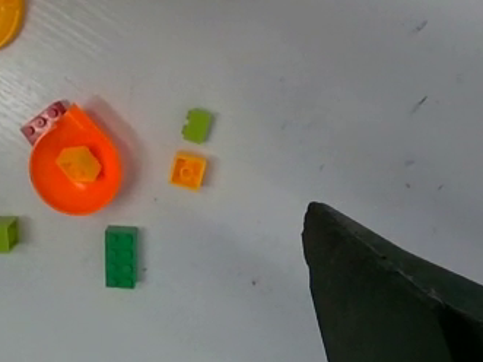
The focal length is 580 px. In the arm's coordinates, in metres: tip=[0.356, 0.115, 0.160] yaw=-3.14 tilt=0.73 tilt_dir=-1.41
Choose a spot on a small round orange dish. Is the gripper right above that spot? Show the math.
Small round orange dish: at (78, 197)
Spot straight below the gripper: (190, 134)
Gap right in the picture: about -0.056 m
Gap up in the picture: about -0.032 m
Picture right, in the arm's axes = (cos(yaw), sin(yaw)) = (cos(-3.14), sin(-3.14)) = (-1.000, -0.002)
Picture up, in the arm's axes = (-sin(yaw), cos(yaw)) = (0.002, -1.000)
Move = gap right * picture right + gap up * picture up = -0.056 * (-1.000, -0.002) + (-0.032) * (0.002, -1.000) = (0.056, 0.032) m
Target = tip + move = (0.356, 0.115) + (0.056, 0.032) = (0.412, 0.147) m
Distance to move = sqrt(0.056^2 + 0.032^2) = 0.064 m
Lined up (within 0.02 m)? 0.064 >= 0.02, so no
